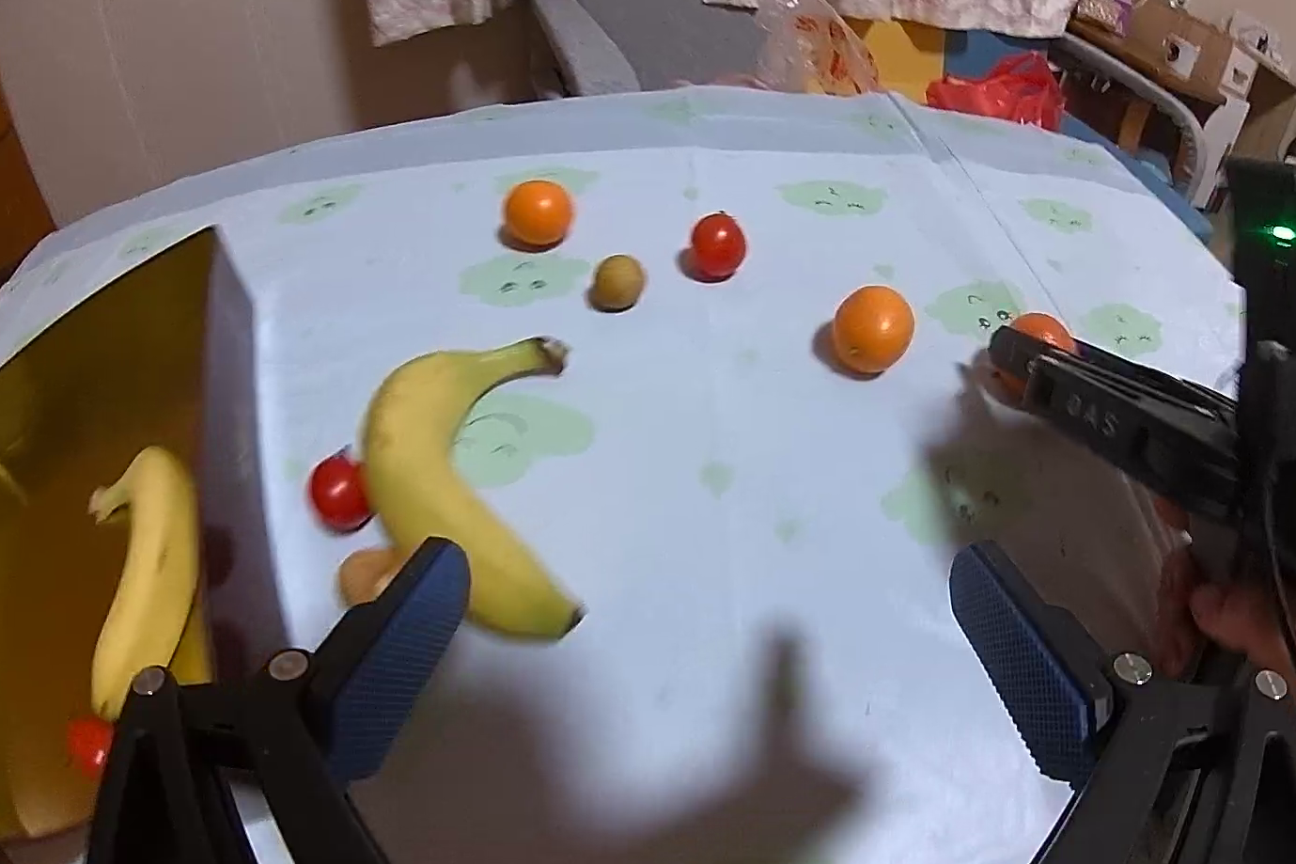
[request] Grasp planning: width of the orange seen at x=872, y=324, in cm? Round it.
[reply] 3 centimeters
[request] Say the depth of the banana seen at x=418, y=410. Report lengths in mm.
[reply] 187 millimeters
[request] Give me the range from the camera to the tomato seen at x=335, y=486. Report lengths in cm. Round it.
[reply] 17 centimeters
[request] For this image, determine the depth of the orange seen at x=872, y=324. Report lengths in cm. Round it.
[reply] 23 centimeters
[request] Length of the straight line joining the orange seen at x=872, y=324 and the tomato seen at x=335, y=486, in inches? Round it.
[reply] 8 inches
